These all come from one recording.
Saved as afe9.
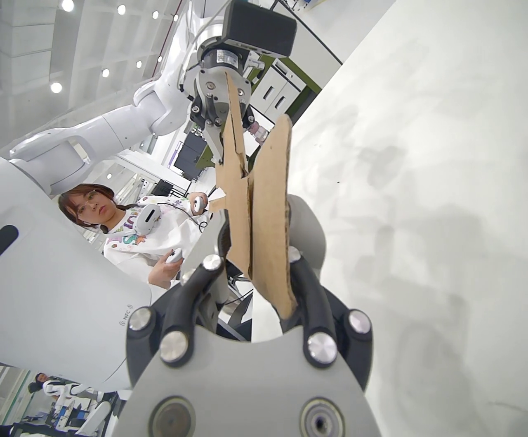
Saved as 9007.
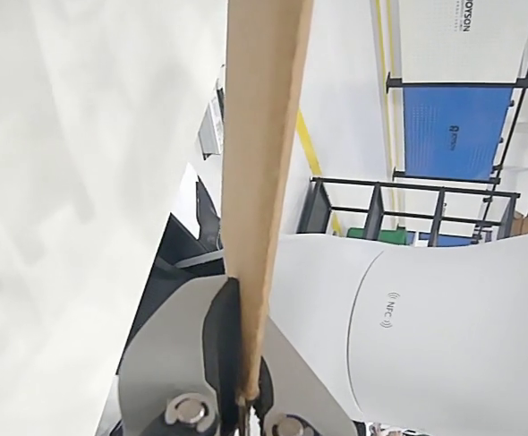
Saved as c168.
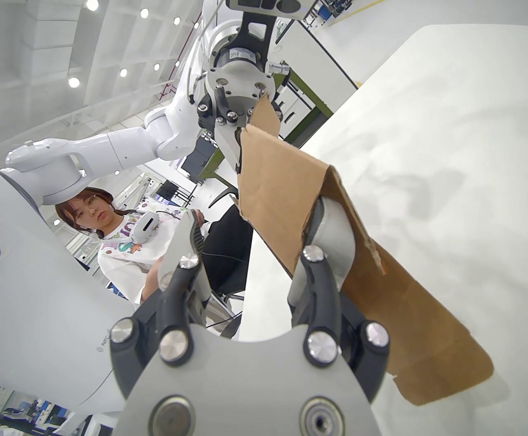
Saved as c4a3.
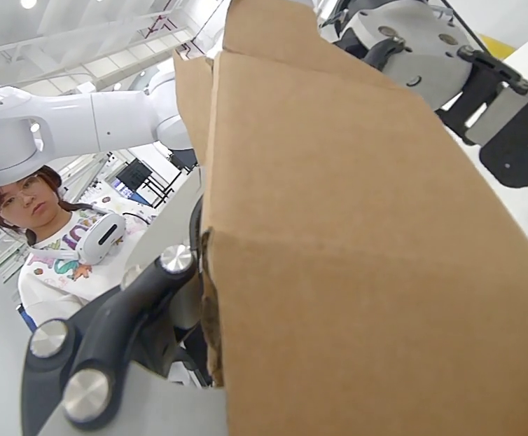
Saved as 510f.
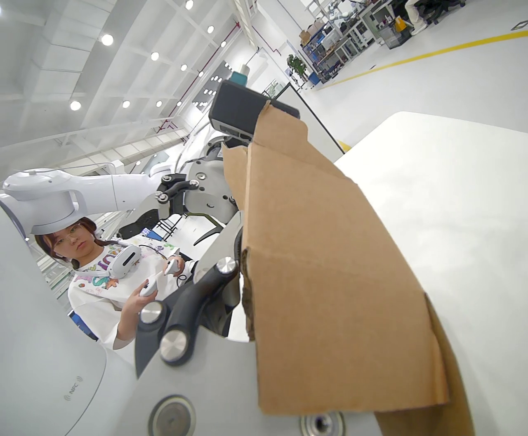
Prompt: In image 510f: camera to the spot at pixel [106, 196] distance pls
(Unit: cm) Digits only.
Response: 44.7

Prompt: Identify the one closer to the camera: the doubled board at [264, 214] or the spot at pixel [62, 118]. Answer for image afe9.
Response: doubled board at [264, 214]

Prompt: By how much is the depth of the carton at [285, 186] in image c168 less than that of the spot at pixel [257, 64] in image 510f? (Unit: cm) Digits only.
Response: 502.7

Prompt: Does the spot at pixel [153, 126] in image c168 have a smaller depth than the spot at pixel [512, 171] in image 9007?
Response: Yes

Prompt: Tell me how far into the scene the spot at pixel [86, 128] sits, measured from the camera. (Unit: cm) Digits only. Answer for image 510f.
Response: 446.2

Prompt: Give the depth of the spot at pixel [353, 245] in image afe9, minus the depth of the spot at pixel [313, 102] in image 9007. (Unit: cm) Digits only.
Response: -222.5

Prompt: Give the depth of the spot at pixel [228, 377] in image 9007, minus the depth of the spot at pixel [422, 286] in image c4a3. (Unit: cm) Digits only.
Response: 4.3

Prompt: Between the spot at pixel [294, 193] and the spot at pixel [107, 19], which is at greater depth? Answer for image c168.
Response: spot at pixel [107, 19]

